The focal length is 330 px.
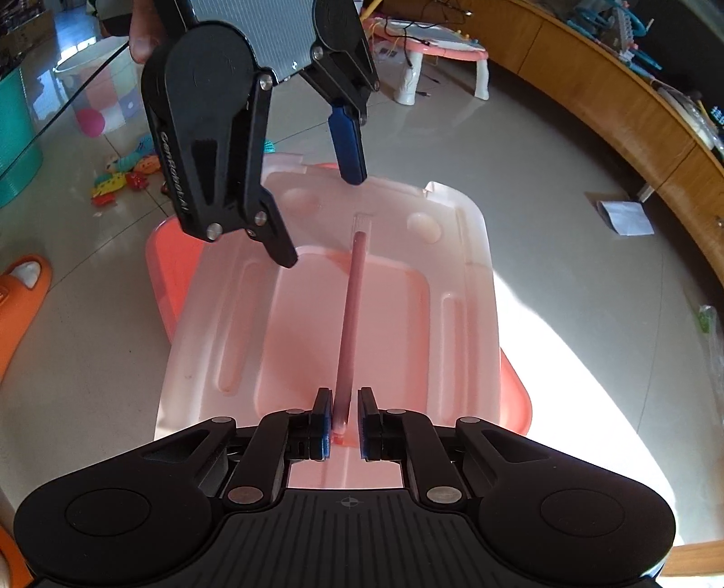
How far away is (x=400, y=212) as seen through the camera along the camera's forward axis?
20.8 cm

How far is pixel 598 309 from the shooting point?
18.76 inches

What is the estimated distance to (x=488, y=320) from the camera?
0.610 feet

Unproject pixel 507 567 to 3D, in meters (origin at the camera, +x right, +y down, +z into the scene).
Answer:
(0.025, 0.039, 0.037)

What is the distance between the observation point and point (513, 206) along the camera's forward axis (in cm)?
54.4

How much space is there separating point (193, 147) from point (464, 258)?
0.547 ft

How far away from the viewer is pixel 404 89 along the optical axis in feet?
2.04

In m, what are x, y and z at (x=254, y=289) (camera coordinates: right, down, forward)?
(-0.047, -0.014, 0.170)

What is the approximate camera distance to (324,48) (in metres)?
0.13

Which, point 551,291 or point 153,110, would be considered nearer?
point 153,110

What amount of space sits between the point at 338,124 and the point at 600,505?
0.21 m

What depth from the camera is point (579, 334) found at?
0.44 metres

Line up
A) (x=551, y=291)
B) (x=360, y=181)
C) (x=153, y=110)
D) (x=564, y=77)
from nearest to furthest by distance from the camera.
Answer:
(x=153, y=110) → (x=360, y=181) → (x=551, y=291) → (x=564, y=77)

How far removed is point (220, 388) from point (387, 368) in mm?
85

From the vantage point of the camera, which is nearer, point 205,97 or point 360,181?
point 205,97

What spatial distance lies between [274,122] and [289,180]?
454mm

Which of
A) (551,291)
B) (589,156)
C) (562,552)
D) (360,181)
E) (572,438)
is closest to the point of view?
(562,552)

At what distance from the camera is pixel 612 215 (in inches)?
23.72

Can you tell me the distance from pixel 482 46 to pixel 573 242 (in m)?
0.59

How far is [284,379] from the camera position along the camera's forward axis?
161 mm

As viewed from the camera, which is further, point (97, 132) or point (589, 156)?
point (589, 156)

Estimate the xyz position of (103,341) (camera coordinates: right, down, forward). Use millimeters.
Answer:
(-288, 30, 330)

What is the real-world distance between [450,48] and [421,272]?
2.478ft
